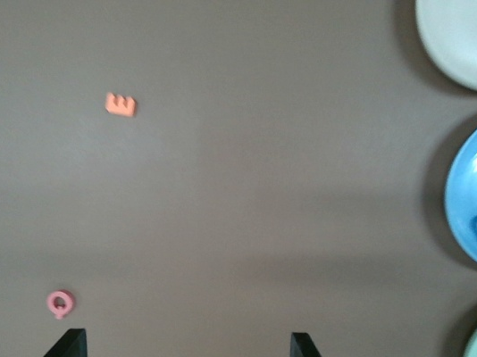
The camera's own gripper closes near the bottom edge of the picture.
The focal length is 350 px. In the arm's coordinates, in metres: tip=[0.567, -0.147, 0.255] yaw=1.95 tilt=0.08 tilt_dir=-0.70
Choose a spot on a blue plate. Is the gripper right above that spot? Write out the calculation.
Blue plate: pixel (469, 194)
Where the gripper would land: (218, 240)
Gap right in the image ≈ 0.294 m
Gap up in the image ≈ 0.054 m
Image right, in the arm's axes = (cos(yaw), sin(yaw)) = (cos(1.95), sin(1.95)) = (-0.370, 0.929)
Image up, in the arm's axes = (-sin(yaw), cos(yaw)) = (-0.929, -0.370)
Move = gap right * image right + gap up * image up = 0.294 * (-0.370, 0.929) + 0.054 * (-0.929, -0.370) = (-0.159, 0.253) m
Goal = tip + move = (0.567, -0.147) + (-0.159, 0.253) = (0.408, 0.106) m
Distance to move = sqrt((-0.159)^2 + 0.253^2) = 0.299 m
Lined up (within 0.02 m)? 0.299 >= 0.02, so no
